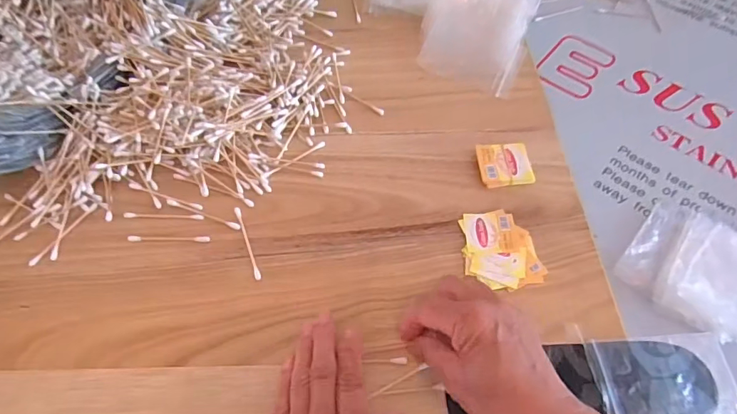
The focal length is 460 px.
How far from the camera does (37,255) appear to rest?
0.38m

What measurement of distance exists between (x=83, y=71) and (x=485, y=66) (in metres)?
0.40

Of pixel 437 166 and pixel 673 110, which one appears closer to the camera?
pixel 437 166

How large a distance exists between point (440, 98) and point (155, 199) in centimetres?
29.5

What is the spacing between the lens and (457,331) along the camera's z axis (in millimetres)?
298

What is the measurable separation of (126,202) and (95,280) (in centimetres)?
7.3

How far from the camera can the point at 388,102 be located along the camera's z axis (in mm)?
477

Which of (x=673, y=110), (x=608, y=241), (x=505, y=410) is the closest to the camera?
(x=505, y=410)

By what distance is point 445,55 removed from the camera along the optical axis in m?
0.50

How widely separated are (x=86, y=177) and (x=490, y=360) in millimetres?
368

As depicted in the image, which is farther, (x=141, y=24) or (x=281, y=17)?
(x=281, y=17)

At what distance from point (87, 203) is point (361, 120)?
10.44 inches

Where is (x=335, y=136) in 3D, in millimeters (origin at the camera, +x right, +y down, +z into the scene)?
(-33, -69, 453)

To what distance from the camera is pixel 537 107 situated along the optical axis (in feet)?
1.56

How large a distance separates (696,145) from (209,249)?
1.718ft

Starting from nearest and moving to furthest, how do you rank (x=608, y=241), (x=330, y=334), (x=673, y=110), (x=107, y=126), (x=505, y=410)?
1. (x=505, y=410)
2. (x=330, y=334)
3. (x=107, y=126)
4. (x=608, y=241)
5. (x=673, y=110)

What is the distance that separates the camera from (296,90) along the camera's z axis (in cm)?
45.2

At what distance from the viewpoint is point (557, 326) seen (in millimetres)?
374

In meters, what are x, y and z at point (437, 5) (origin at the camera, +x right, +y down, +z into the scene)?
(0.076, -0.224, 0.517)

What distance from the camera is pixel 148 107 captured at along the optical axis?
16.38 inches

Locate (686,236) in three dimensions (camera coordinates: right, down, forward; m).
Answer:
(0.305, 0.028, 0.464)

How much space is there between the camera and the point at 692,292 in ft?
1.41

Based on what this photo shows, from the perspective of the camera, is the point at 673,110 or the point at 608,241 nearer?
the point at 608,241
